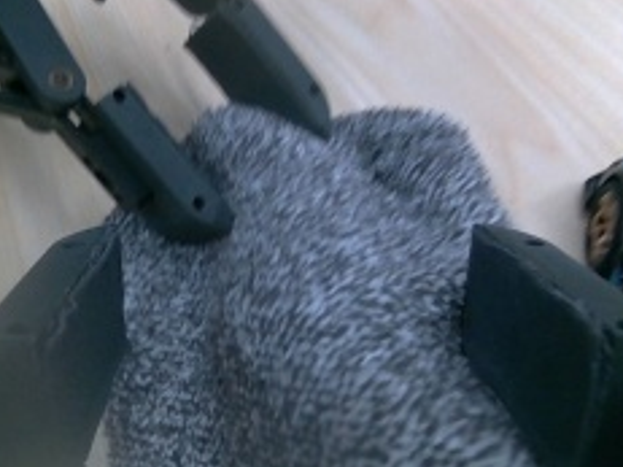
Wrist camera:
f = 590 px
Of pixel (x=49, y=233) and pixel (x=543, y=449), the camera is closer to pixel (x=543, y=449).
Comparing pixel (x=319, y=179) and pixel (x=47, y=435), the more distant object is pixel (x=319, y=179).
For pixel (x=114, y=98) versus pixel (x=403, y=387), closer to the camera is pixel (x=403, y=387).
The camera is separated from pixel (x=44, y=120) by 0.114 metres.
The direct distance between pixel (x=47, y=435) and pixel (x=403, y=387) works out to 0.044 metres.
